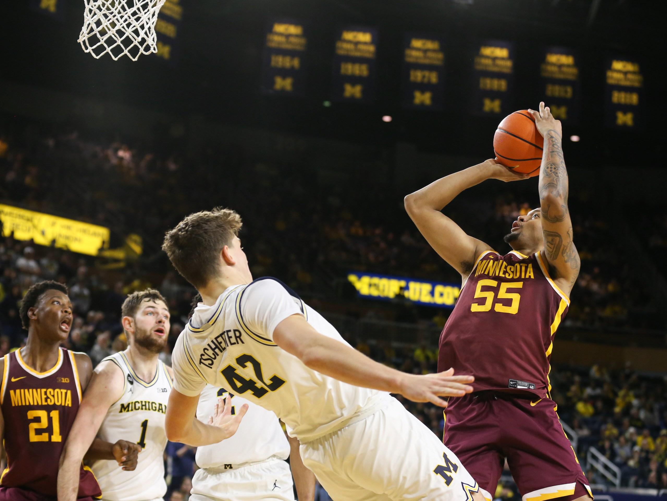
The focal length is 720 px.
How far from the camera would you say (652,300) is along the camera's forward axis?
21.4 meters

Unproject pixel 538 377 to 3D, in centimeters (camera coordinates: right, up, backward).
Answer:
(106, -66, -371)

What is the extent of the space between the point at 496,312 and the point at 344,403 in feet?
4.46

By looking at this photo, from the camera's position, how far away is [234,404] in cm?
451

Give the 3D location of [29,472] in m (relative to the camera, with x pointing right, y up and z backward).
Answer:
(-1.76, -1.28, -4.11)

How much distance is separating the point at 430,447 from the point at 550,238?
157cm

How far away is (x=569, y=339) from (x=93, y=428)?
1750 cm

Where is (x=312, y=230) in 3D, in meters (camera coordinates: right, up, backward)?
(-0.65, 0.59, -21.49)

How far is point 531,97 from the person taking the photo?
2069 centimetres

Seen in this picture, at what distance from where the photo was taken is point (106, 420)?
450 centimetres

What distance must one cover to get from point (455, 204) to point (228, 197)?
7588mm

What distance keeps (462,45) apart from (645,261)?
29.0 feet

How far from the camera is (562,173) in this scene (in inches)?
150

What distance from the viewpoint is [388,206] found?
23.1m

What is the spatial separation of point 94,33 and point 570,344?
55.7ft

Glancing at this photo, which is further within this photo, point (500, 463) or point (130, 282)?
point (130, 282)

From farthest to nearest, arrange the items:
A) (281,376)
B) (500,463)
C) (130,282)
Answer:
(130,282) > (500,463) > (281,376)

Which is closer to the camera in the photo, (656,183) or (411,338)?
(411,338)

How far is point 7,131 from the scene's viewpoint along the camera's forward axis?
18.8 meters

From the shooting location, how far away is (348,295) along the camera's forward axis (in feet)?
64.8

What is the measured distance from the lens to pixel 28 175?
17.3 meters

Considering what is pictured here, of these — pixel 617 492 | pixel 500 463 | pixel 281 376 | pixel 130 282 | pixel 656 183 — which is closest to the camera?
pixel 281 376
